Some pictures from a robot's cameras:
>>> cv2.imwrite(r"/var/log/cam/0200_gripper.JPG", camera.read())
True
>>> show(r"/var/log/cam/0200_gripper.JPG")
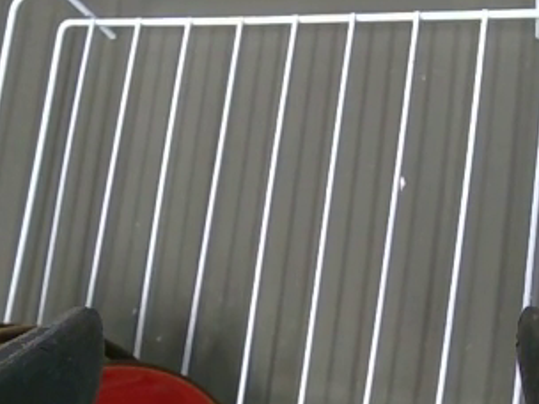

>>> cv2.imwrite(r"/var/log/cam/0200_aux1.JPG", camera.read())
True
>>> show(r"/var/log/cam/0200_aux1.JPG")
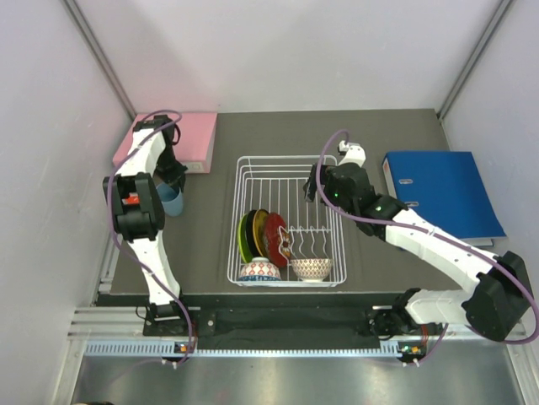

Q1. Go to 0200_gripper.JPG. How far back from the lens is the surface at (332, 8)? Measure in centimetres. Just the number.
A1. 35.6

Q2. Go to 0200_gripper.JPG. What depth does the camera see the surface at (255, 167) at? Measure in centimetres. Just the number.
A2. 35.8

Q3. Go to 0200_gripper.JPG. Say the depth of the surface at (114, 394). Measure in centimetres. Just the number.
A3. 27.6

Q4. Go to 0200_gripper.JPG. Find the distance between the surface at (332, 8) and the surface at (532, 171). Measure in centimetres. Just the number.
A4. 13.1

